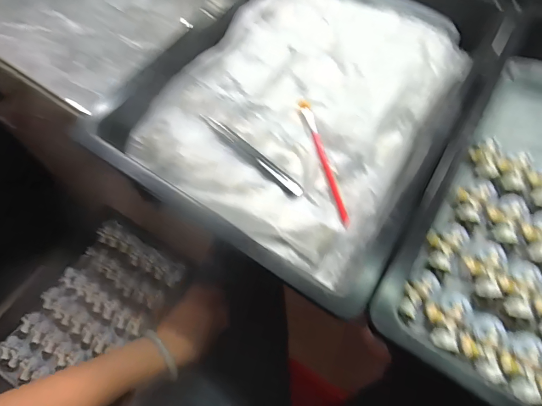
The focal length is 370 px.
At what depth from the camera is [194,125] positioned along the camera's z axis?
1.378 feet

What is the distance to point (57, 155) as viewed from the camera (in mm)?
1078

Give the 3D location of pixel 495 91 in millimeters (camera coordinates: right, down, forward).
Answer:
(297, -150, 494)

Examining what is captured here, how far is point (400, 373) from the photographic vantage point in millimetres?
541

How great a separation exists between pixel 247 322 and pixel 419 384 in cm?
27.7

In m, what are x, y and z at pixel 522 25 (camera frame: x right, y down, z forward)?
(0.293, -0.209, 0.431)

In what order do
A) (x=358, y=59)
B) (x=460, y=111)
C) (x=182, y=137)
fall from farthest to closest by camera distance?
(x=358, y=59) > (x=182, y=137) > (x=460, y=111)

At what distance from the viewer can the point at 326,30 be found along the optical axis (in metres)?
0.50

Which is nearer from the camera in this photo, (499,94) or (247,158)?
(247,158)

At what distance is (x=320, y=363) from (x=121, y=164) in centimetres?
74.3

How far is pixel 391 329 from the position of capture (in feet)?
0.92

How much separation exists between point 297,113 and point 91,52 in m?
0.32

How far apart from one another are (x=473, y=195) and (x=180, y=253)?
2.318 ft

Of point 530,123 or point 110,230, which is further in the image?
point 110,230

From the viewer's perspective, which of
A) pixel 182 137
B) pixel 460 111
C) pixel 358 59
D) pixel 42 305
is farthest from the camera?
pixel 42 305

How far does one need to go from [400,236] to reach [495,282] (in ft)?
0.44

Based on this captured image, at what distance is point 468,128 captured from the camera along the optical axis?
1.237ft

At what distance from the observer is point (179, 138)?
411 millimetres

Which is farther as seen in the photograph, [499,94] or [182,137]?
[499,94]

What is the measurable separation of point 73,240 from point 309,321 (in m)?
0.64

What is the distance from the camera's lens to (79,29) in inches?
20.15

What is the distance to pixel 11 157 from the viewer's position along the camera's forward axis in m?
0.86

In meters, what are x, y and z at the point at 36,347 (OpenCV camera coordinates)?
(-0.549, 0.336, 0.856)
